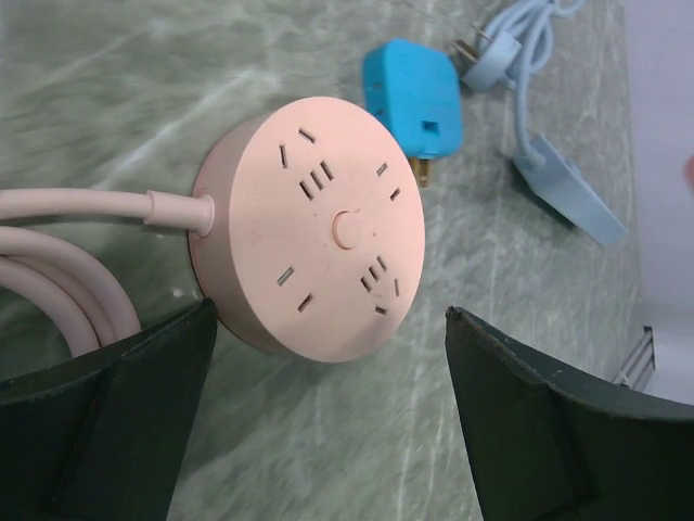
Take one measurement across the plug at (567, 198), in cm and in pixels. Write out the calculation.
Actual size ~ 3.1 cm
Edges: (557, 211), (584, 179)
Size in pixels = sqrt((584 - 557)**2 + (211 - 179)**2) = 42 px
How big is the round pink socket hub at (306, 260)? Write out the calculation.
Actual size ~ 9.1 cm
Edges: (306, 99), (306, 356)
Size in pixels = 356 - 99 = 257 px
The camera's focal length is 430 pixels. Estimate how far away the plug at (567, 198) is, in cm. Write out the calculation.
Distance = focal length * actual size / size in pixels = 430 * 3.1 / 42 = 31.7 cm
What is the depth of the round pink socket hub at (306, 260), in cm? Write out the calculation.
Distance = focal length * actual size / size in pixels = 430 * 9.1 / 257 = 15.2 cm
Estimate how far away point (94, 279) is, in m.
0.119
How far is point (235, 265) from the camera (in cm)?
13.1
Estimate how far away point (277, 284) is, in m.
0.140
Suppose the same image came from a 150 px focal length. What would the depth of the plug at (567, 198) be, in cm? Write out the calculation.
Distance = focal length * actual size / size in pixels = 150 * 3.1 / 42 = 11.1 cm
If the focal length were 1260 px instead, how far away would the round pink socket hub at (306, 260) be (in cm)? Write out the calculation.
Distance = focal length * actual size / size in pixels = 1260 * 9.1 / 257 = 44.6 cm
